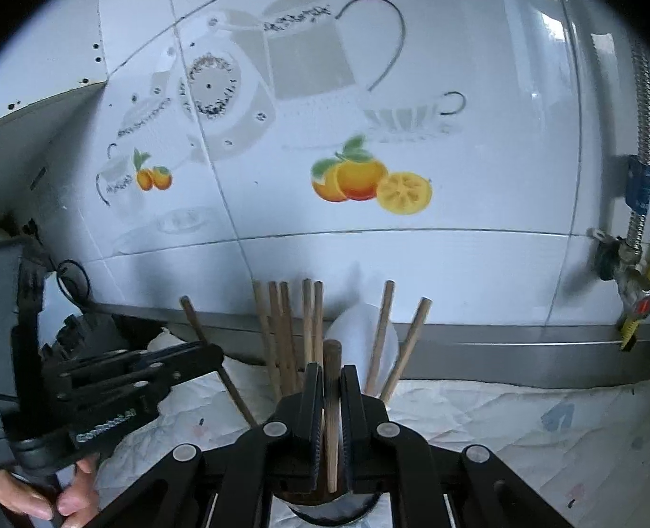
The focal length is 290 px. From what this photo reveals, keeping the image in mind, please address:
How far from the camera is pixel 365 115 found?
0.202m

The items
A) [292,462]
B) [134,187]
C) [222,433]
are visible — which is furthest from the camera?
[222,433]

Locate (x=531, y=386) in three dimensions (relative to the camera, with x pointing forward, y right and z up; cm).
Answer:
(25.2, 24.1, -13.5)

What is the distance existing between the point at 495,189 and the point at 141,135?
1.177 feet

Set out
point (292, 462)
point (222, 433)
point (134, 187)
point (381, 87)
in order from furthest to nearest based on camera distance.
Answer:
point (222, 433)
point (134, 187)
point (381, 87)
point (292, 462)

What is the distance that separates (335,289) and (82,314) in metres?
0.511

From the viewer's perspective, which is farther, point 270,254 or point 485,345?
point 270,254

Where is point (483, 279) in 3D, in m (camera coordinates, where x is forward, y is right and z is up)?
(0.244, 0.148, -0.012)

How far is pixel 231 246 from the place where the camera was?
0.313 meters

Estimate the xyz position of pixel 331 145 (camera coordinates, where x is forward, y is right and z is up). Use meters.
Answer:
(0.223, 0.005, 0.097)

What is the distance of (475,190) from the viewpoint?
20.6 cm

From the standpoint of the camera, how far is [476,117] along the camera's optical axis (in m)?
0.175

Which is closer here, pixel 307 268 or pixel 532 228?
pixel 532 228

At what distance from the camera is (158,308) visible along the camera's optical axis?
43.6 cm

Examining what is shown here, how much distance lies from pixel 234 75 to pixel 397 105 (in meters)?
0.140

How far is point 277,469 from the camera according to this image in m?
0.063

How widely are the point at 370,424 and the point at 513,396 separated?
0.281 metres

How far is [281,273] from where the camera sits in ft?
1.024

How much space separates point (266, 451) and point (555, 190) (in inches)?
10.26

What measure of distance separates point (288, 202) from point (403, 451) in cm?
23.4

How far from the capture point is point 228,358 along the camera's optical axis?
383 mm

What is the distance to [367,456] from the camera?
0.213ft

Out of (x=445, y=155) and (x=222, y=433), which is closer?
(x=445, y=155)
